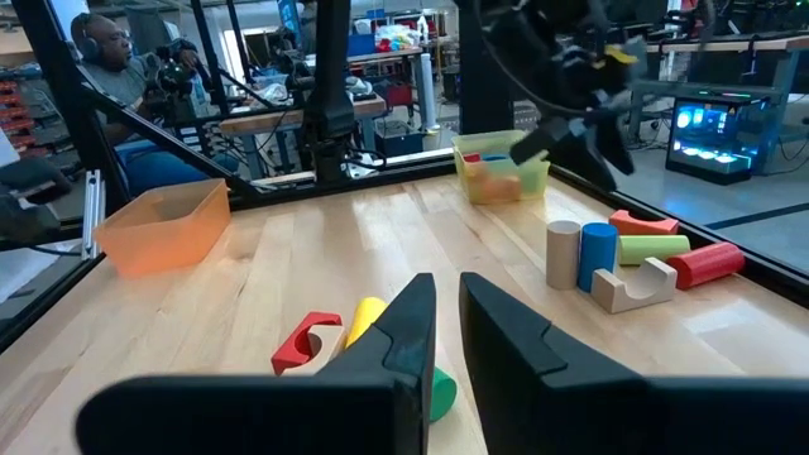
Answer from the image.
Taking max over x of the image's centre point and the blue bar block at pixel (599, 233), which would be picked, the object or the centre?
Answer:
The object
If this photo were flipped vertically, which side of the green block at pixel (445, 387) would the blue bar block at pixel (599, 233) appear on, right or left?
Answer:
Right
